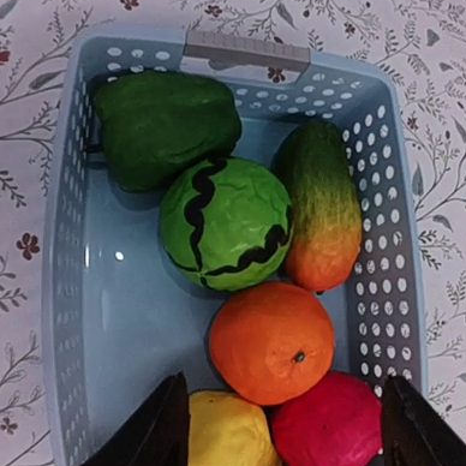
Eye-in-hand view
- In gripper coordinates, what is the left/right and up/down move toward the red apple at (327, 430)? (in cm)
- 2.4 cm to the right, then 12.6 cm down.
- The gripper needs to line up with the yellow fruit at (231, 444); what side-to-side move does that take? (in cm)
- 2.9 cm to the left.
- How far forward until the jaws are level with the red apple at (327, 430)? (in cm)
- 6.4 cm.
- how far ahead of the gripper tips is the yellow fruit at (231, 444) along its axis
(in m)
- 0.048 m.
